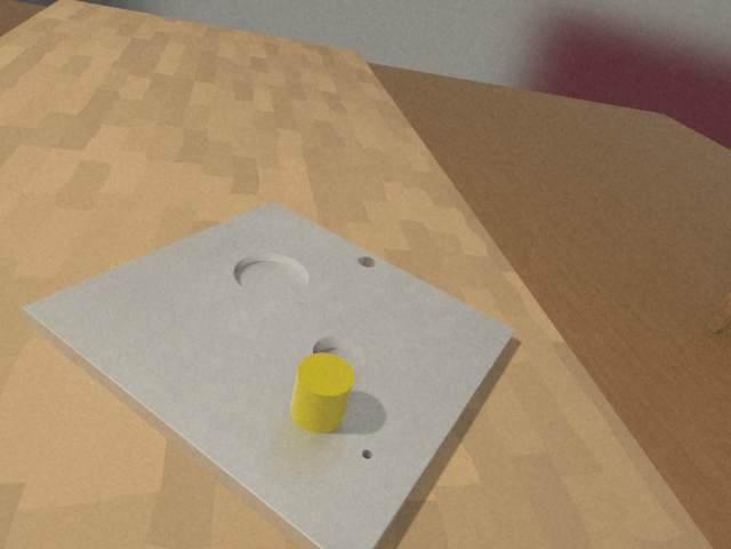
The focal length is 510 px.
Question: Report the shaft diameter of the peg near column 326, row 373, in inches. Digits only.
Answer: 1

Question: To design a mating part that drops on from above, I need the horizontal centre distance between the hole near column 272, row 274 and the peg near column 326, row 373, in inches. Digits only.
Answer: 4

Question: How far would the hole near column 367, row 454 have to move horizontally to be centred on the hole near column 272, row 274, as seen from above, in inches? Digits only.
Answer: 6

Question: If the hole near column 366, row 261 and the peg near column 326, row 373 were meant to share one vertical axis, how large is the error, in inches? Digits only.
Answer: 6

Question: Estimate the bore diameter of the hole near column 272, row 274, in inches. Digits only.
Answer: 2

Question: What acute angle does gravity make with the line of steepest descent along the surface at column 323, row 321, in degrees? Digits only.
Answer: 90

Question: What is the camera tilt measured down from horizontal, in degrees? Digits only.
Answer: 34

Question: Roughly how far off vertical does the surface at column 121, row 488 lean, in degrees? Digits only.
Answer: 90

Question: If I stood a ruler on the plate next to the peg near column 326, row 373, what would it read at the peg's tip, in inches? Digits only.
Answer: 1

